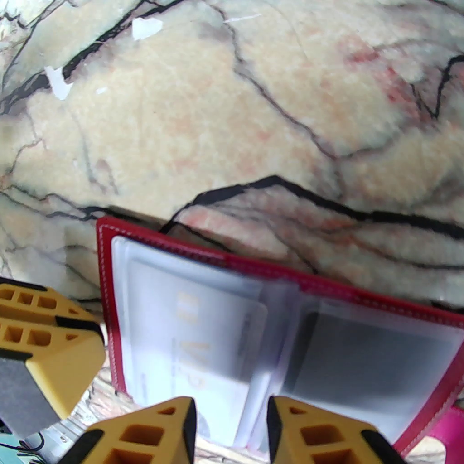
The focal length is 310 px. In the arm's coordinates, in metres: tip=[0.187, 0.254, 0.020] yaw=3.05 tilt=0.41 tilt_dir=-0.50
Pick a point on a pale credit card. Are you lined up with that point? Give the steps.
Pale credit card: pixel (199, 335)
Going straight down, the gripper lands at: (252, 365)
Offset right in the image ≈ -0.021 m
Offset up in the image ≈ 0.007 m
Image right, in the arm's axes = (cos(yaw), sin(yaw)) = (cos(3.05), sin(3.05)) = (-0.996, 0.091)
Image up, in the arm's axes = (-sin(yaw), cos(yaw)) = (-0.091, -0.996)
Move = offset right × image right + offset up × image up = -0.021 × (-0.996, 0.091) + 0.007 × (-0.091, -0.996) = (0.020, -0.009) m
New position = tip + move = (0.187, 0.254) + (0.020, -0.009) = (0.207, 0.245) m
Length of the move = √(0.020² + (-0.009)²) = 0.022 m
Lined up (within 0.02 m)? 0.022 ≥ 0.02, so no
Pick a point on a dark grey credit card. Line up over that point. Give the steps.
Dark grey credit card: pixel (358, 363)
Going straight down, the gripper lands at: (252, 365)
Offset right in the image ≈ 0.036 m
Offset up in the image ≈ 0.005 m
Image right, in the arm's axes = (cos(yaw), sin(yaw)) = (cos(3.05), sin(3.05)) = (-0.996, 0.091)
Image up, in the arm's axes = (-sin(yaw), cos(yaw)) = (-0.091, -0.996)
Move = offset right × image right + offset up × image up = 0.036 × (-0.996, 0.091) + 0.005 × (-0.091, -0.996) = (-0.036, -0.002) m
New position = tip + move = (0.187, 0.254) + (-0.036, -0.002) = (0.151, 0.252) m
Length of the move = √((-0.036)² + (-0.002)²) = 0.036 m
Lined up before moving (within 0.02 m)? 0.036 ≥ 0.02, so no
